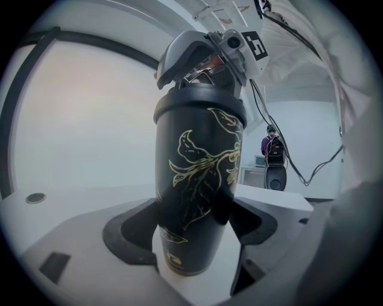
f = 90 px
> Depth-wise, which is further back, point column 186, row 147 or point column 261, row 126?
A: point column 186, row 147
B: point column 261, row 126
B
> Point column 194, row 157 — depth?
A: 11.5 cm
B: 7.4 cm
B
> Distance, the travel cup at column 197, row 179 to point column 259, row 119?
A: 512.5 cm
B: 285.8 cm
B
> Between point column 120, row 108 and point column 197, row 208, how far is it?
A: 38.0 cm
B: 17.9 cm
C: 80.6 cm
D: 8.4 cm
C
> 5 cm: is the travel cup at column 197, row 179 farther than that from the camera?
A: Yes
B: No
A
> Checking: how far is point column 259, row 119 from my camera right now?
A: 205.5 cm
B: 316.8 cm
A
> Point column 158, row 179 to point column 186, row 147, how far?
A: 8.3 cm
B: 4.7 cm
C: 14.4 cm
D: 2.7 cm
B
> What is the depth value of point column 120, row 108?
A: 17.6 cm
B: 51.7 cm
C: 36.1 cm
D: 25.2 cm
B
